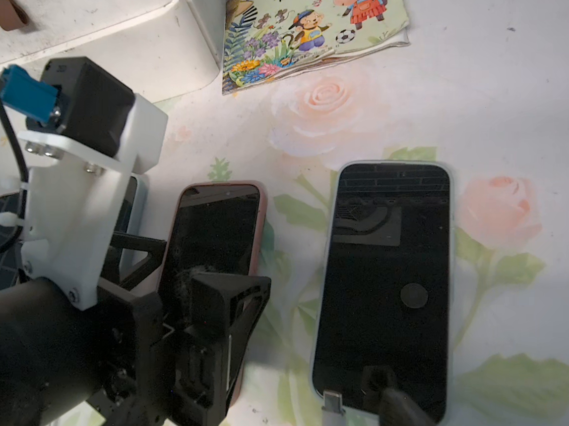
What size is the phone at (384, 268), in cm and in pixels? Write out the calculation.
Actual size ~ 14.4 cm
Edges: (377, 406), (391, 161)
Apparent size = sqrt((391 - 377)**2 + (406 - 161)**2) = 245 px
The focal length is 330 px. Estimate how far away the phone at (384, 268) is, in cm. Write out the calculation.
Depth = focal length * actual size / apparent size = 330 * 14.4 / 245 = 19.4 cm
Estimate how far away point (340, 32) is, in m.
0.304
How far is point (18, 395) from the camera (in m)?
0.107
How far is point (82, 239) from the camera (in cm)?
13.8
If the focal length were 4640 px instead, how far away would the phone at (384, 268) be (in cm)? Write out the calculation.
Depth = focal length * actual size / apparent size = 4640 * 14.4 / 245 = 272.7 cm
